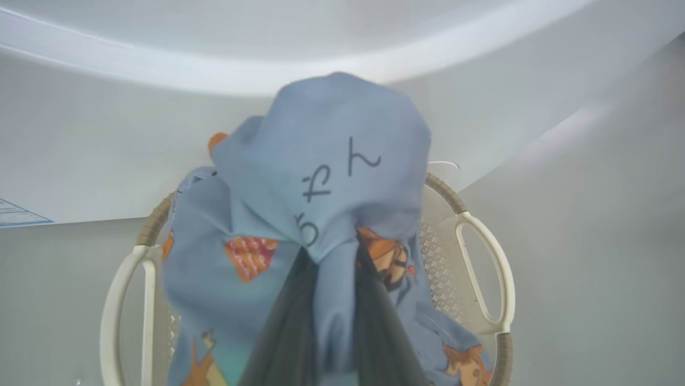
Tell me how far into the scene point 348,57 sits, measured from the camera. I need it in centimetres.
18.5 centimetres

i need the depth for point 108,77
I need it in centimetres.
14.9 centimetres

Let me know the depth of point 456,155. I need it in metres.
0.304 metres

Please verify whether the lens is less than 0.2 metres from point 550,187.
no

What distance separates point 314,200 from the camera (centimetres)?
8.7 centimetres

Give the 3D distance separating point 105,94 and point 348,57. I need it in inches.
6.0 inches

